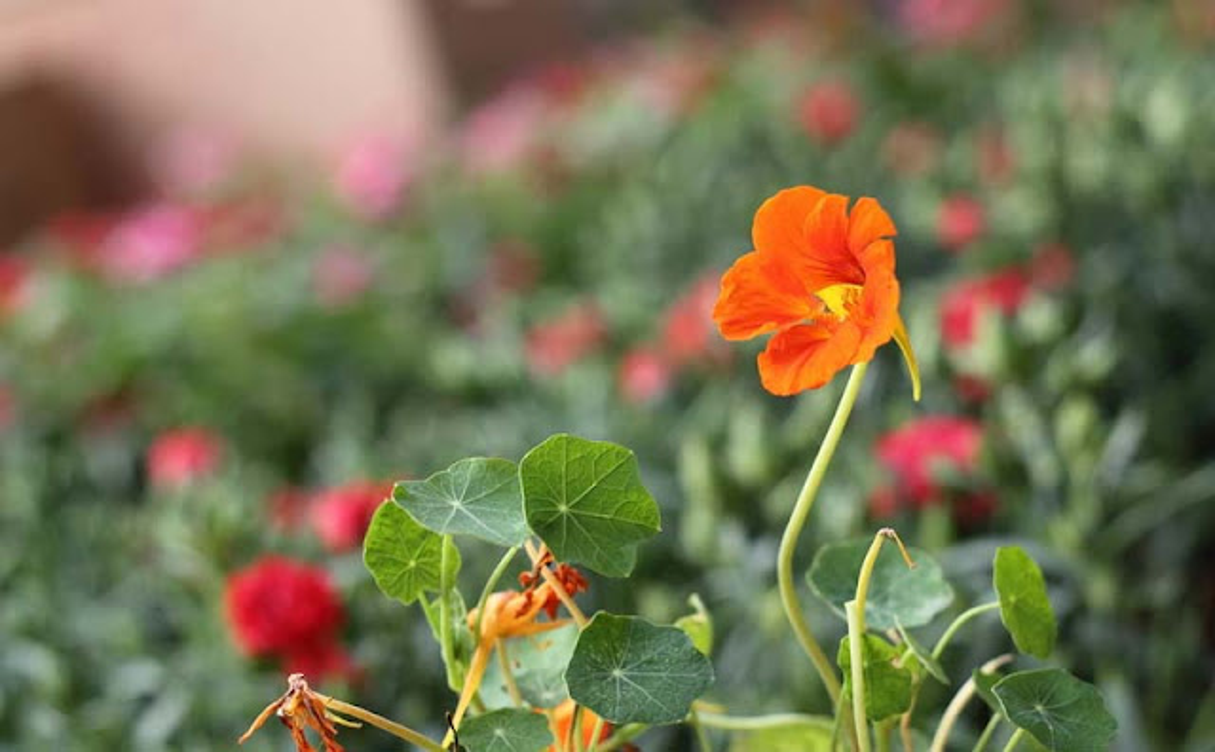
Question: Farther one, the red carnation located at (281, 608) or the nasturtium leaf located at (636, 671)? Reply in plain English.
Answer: Out of the red carnation located at (281, 608) and the nasturtium leaf located at (636, 671), the one further from the camera is the red carnation.

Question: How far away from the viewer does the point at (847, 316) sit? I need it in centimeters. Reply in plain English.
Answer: From the lens, the point at (847, 316) is about 54.0 centimeters away.

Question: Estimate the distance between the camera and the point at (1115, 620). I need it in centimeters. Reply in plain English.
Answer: The range from the camera to the point at (1115, 620) is 93.3 centimeters.

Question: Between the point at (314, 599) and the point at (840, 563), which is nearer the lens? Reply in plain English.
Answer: Looking at the point at (840, 563) and the point at (314, 599), what sits nearer the lens is the point at (840, 563).

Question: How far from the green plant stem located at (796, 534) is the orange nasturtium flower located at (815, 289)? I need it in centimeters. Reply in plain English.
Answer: A straight line from the orange nasturtium flower located at (815, 289) to the green plant stem located at (796, 534) would be 6.2 centimeters long.

